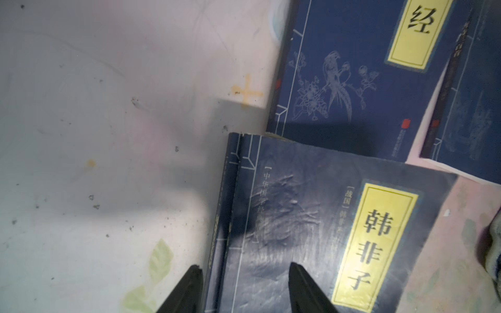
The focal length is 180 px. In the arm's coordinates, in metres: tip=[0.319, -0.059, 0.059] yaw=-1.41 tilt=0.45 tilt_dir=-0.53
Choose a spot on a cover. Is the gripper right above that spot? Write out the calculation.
Cover: pixel (230, 170)
Going straight down, the gripper lands at: (236, 247)
Offset right in the picture ≈ -0.001 m
Offset up in the picture ≈ 0.045 m
Picture right, in the arm's axes = (cos(yaw), sin(yaw)) = (cos(-1.41), sin(-1.41)) = (0.160, -0.987)
Picture up, in the arm's axes = (-sin(yaw), cos(yaw)) = (0.987, 0.160)
Move = offset right · picture right + offset up · picture up = -0.001 · (0.160, -0.987) + 0.045 · (0.987, 0.160) = (0.044, 0.008) m
New position = tip + move = (0.319, -0.059) + (0.044, 0.008) = (0.363, -0.051) m
Length of the move = √(0.044² + 0.008²) = 0.045 m
Lined up (within 0.02 m)? 0.045 ≥ 0.02, so no
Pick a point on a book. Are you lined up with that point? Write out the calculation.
Book: pixel (366, 54)
Going straight down, the gripper lands at: (236, 247)
Offset right in the picture ≈ 0.109 m
Offset up in the picture ≈ 0.126 m
Picture right, in the arm's axes = (cos(yaw), sin(yaw)) = (cos(-1.41), sin(-1.41)) = (0.160, -0.987)
Picture up, in the arm's axes = (-sin(yaw), cos(yaw)) = (0.987, 0.160)
Move = offset right · picture right + offset up · picture up = 0.109 · (0.160, -0.987) + 0.126 · (0.987, 0.160) = (0.142, -0.087) m
New position = tip + move = (0.319, -0.059) + (0.142, -0.087) = (0.461, -0.146) m
Length of the move = √(0.142² + (-0.087)²) = 0.167 m
Lined up (within 0.02 m)? 0.167 ≥ 0.02, so no
